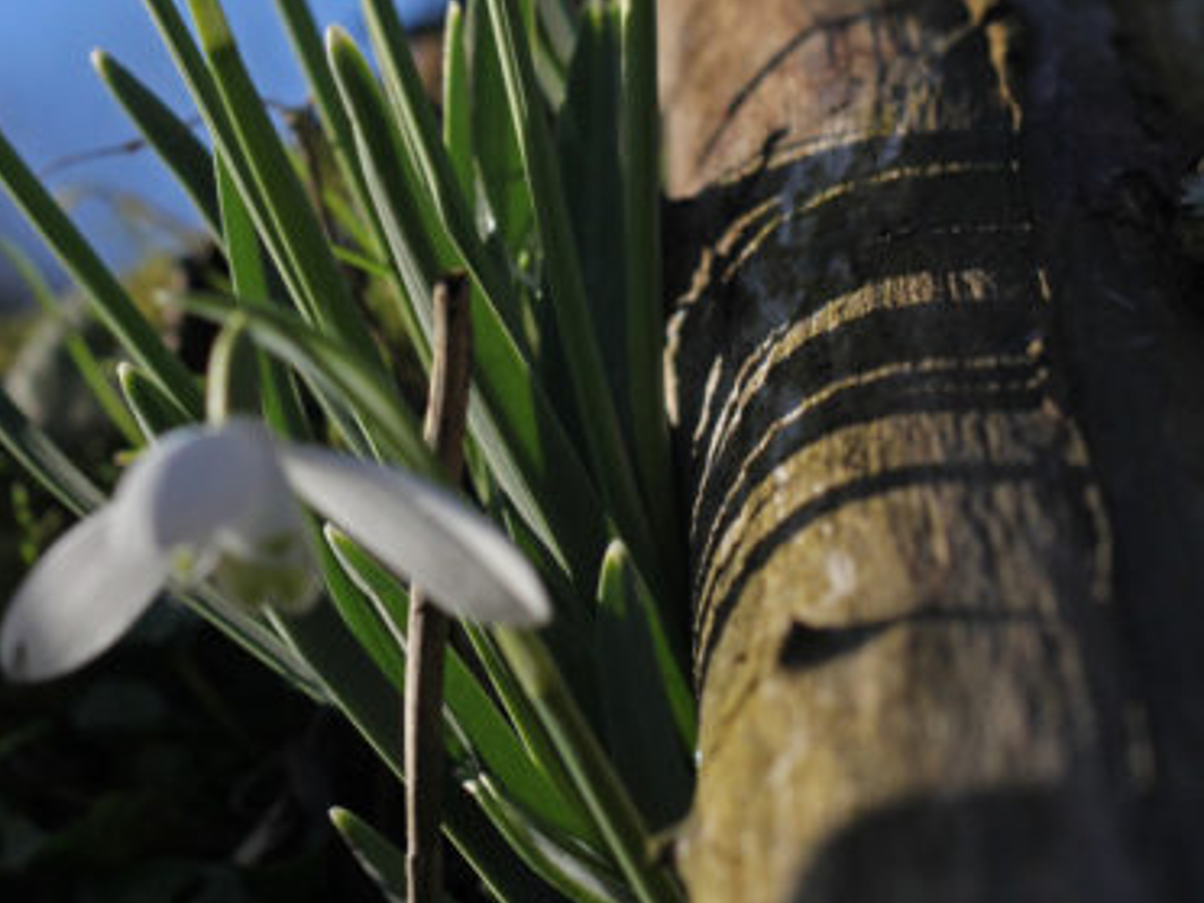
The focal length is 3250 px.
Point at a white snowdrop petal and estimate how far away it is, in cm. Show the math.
Position in the image: (422, 535)
Endpoints: (279, 448), (548, 616)
Size in pixels = sqrt((548 - 279)^2 + (616 - 448)^2) = 317 px
Real size: about 2.2 cm
Depth = focal length * real size / size in pixels = 3250 * 2.2 / 317 = 22.6 cm
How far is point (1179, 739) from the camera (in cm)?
24.3
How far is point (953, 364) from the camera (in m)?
0.293
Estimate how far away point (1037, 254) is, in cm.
31.0
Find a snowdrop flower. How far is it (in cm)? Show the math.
Position in the image: (254, 545)
Endpoints: (33, 564), (500, 532)
Size in pixels = sqrt((500 - 33)^2 + (564 - 532)^2) = 468 px
Real size: about 3.3 cm
Depth = focal length * real size / size in pixels = 3250 * 3.3 / 468 = 22.9 cm
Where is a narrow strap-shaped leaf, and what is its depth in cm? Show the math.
Position in the image: (493, 341)
Endpoints: (331, 37), (590, 561)
Size in pixels = sqrt((590 - 331)^2 + (561 - 37)^2) = 585 px
Real size: about 5.5 cm
Depth = focal length * real size / size in pixels = 3250 * 5.5 / 585 = 30.6 cm
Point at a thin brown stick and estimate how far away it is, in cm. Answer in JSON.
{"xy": [425, 771], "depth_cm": 26.1}
